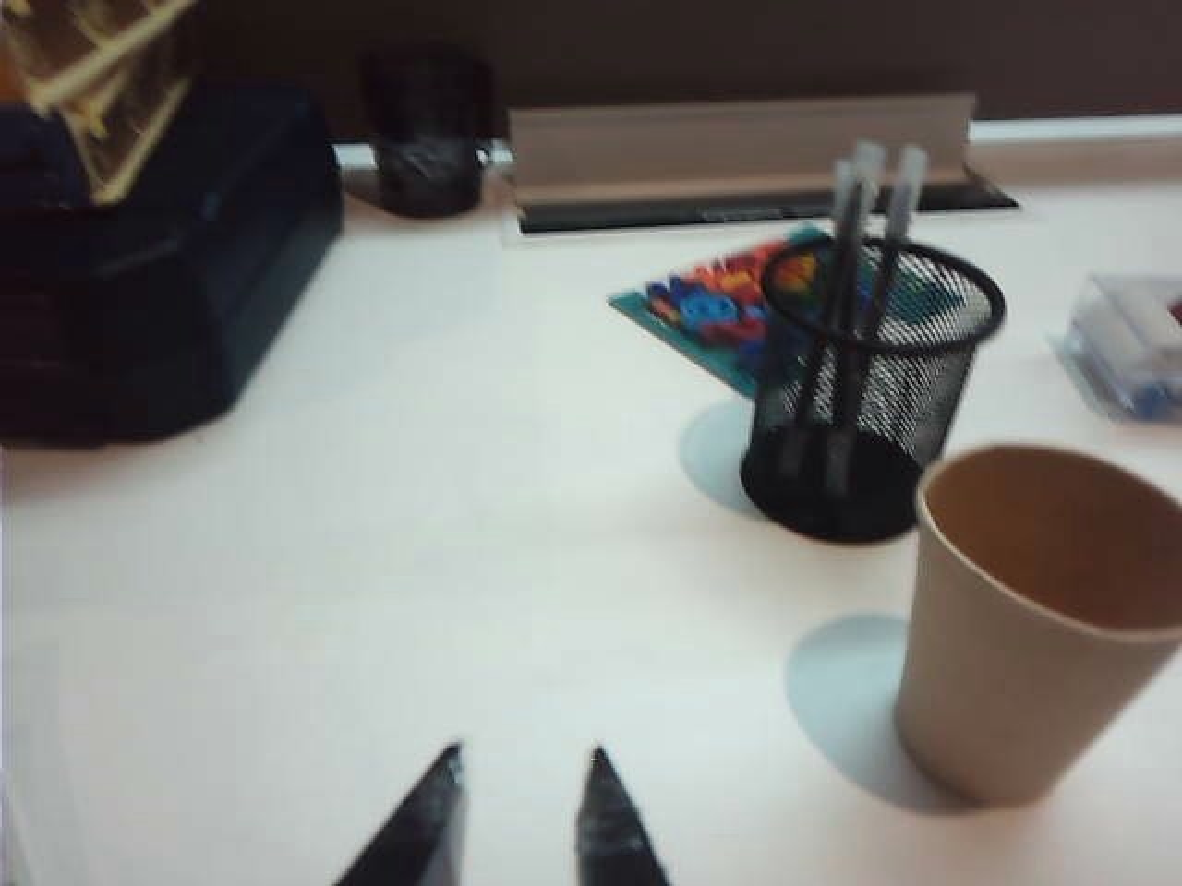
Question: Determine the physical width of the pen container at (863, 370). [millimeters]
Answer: 74 mm

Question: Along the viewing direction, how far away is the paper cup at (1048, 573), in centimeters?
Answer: 26.9 cm

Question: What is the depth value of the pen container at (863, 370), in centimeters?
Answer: 29.8 cm

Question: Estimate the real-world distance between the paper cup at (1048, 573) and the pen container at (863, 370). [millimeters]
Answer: 89 mm

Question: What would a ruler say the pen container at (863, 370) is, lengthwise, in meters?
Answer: 0.121 m

